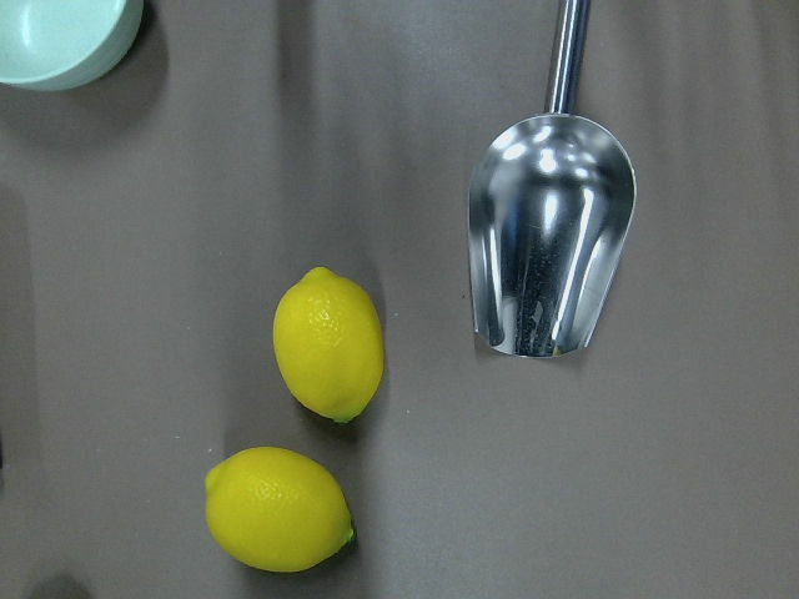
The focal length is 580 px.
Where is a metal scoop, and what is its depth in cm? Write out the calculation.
Pixel: (549, 250)
Edge pixels: (472, 179), (634, 179)
Apparent size = 634 - 472 = 162 px
Physical size ≈ 9.3 cm
Distance from the camera = focal length × physical size / apparent size = 580 × 9.3 / 162 = 33.3 cm
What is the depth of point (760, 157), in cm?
37.2
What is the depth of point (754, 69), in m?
0.375
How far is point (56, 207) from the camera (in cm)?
40.0
